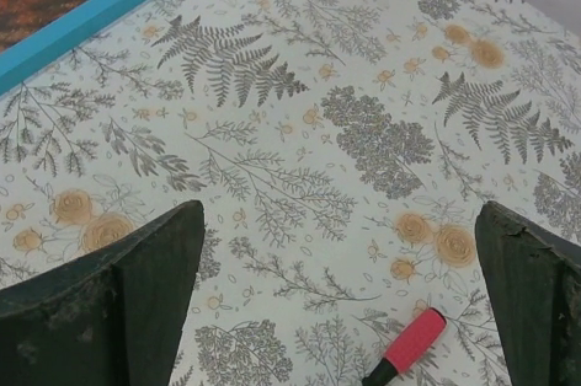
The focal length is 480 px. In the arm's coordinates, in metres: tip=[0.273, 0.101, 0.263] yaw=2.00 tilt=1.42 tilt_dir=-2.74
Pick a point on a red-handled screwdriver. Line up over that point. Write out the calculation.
Red-handled screwdriver: at (425, 330)
Spot straight below the gripper: (275, 346)
Offset right in the image ≈ 0.112 m
Offset up in the image ≈ 0.011 m
Image right, in the arm's axes = (cos(yaw), sin(yaw)) = (cos(2.00), sin(2.00)) = (-0.416, 0.909)
Image up, in the arm's axes = (-sin(yaw), cos(yaw)) = (-0.909, -0.416)
Move = offset right * image right + offset up * image up = 0.112 * (-0.416, 0.909) + 0.011 * (-0.909, -0.416) = (-0.057, 0.097) m
Target = tip + move = (0.273, 0.101) + (-0.057, 0.097) = (0.216, 0.198) m
Length of the move = sqrt((-0.057)^2 + 0.097^2) = 0.113 m
Lined up before the move (within 0.02 m)? 0.113 >= 0.02, so no
